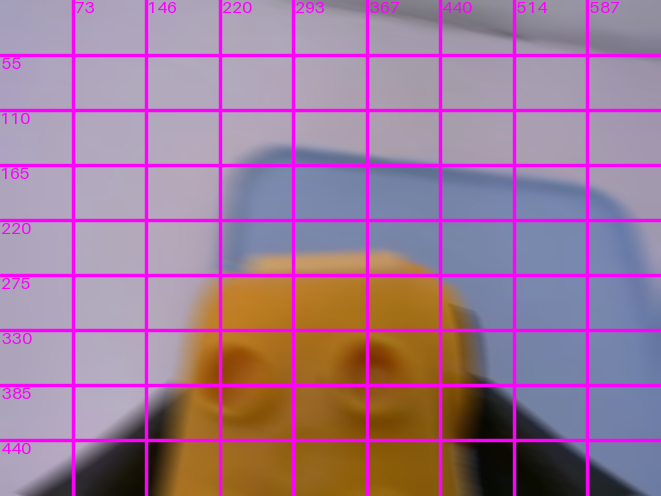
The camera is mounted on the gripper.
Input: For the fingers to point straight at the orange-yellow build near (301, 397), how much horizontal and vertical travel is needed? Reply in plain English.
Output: Move the gripper 0.2 inches to the left and 0.9 inches up.
